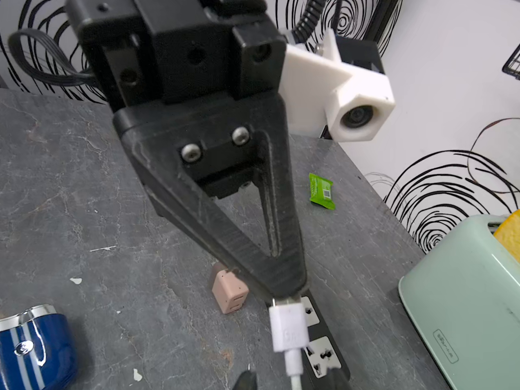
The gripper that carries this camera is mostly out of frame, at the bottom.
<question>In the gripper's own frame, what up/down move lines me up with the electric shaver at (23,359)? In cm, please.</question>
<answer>The up/down offset of the electric shaver at (23,359) from the tool axis, in gripper coordinates, is 8.8 cm down.</answer>
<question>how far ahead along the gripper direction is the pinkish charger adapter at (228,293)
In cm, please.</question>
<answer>17.3 cm along the approach axis.</answer>
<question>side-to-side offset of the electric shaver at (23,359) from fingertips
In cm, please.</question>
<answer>That's 20.3 cm to the left.</answer>
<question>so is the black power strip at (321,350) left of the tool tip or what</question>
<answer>Nope.</answer>
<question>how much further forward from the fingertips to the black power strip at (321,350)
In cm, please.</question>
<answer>About 14.9 cm, forward only.</answer>
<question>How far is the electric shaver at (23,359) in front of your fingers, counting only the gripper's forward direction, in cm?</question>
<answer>7.8 cm more.</answer>
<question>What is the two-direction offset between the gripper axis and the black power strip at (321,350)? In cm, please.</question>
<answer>In the end effector's frame, pointing the fingers straight at the black power strip at (321,350) calls for a shift of 3.0 cm to the right and 16.0 cm down.</answer>
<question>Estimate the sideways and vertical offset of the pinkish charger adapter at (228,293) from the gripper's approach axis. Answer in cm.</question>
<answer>Go 7.1 cm to the left and 10.6 cm down.</answer>
